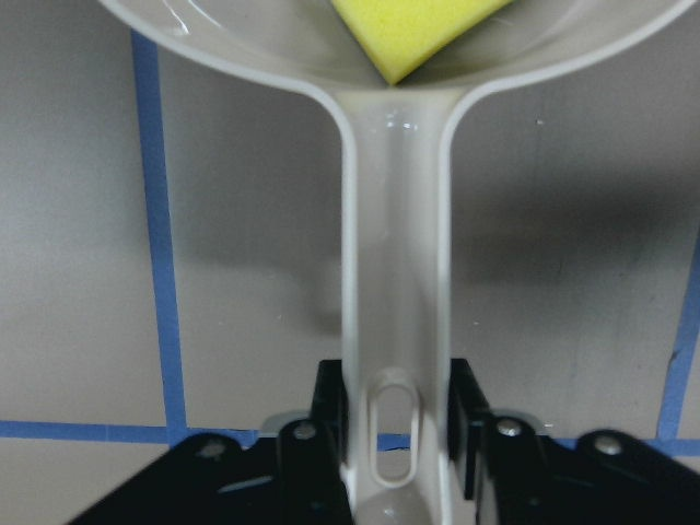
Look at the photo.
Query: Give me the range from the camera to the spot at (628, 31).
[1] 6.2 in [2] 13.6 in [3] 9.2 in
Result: 1
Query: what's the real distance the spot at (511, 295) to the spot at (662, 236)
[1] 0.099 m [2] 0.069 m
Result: 2
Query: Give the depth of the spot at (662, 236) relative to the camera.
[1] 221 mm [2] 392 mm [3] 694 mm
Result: 1
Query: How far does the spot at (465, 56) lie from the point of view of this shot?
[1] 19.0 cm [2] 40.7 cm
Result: 1
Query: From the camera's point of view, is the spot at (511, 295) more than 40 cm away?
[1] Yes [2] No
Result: 2
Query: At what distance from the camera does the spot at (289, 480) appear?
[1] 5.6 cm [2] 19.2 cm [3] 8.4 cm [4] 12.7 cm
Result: 3
